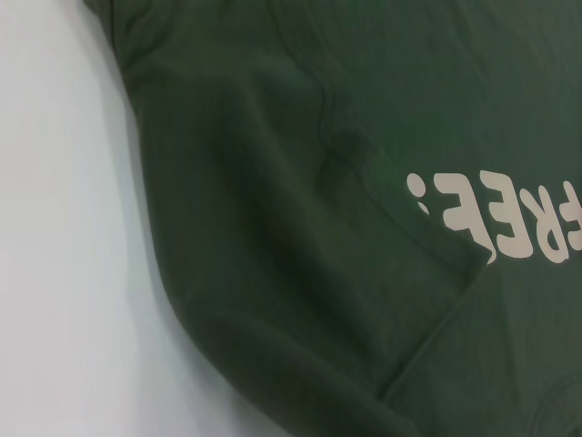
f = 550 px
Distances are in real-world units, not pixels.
Point 291,382 and point 423,279: distance? No need to be exact.

95 millimeters

Estimate the camera's range to point 423,279. No need to be exact.

260 millimeters

How far is point 235,189 from where the picture was taken? No need to be exact.

212 millimeters

